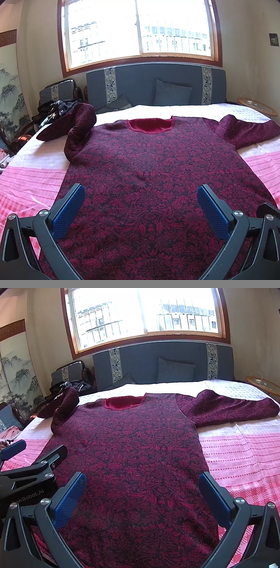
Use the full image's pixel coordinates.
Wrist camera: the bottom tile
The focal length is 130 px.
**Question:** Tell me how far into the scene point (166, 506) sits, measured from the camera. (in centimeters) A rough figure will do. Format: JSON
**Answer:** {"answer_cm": 16}

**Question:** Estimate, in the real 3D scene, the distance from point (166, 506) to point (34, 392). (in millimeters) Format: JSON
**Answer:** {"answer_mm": 2247}

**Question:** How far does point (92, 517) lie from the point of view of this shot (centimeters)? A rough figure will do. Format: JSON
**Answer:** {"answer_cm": 15}

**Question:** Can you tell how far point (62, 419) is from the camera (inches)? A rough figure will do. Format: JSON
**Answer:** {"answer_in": 17}

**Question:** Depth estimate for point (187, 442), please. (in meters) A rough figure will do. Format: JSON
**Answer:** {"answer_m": 0.25}

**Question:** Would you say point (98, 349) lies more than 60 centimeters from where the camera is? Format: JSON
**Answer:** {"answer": true}

